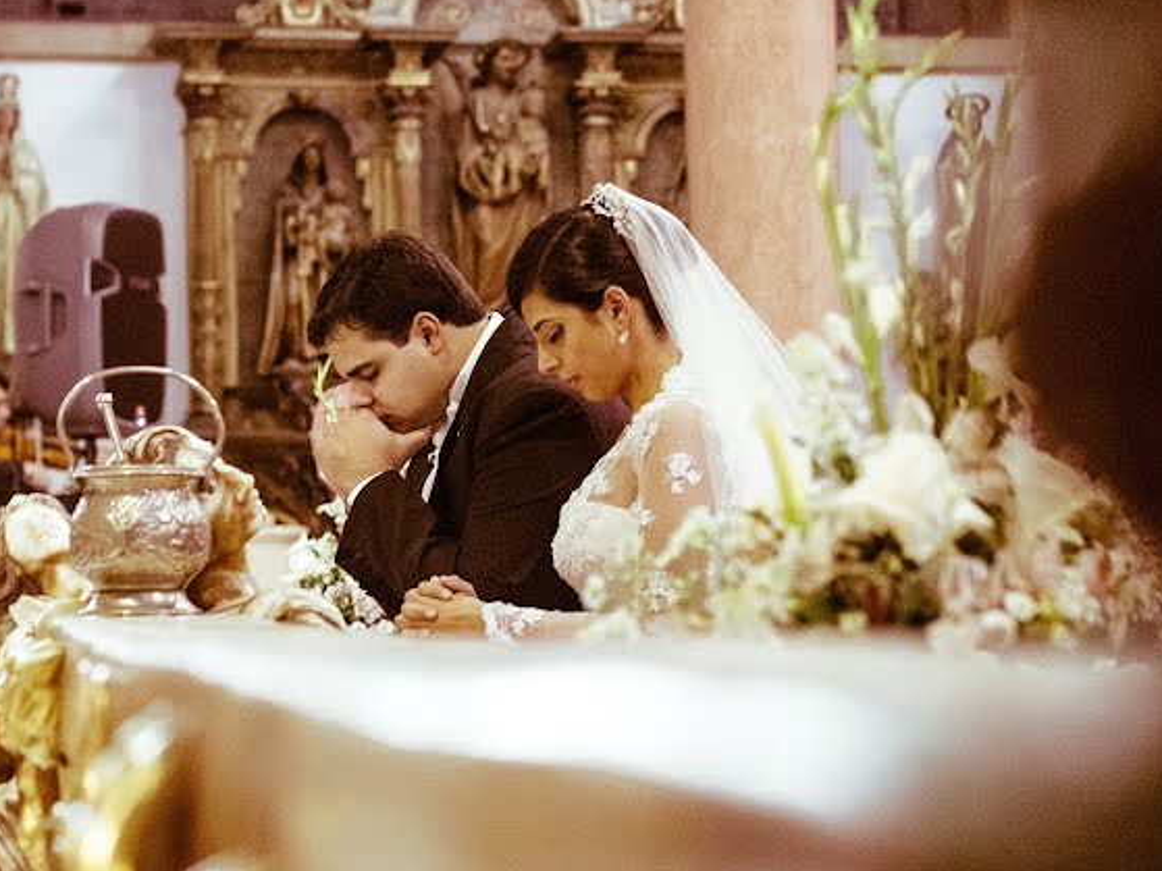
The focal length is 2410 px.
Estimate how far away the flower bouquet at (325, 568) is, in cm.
427.0
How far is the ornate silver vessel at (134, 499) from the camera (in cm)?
362.9
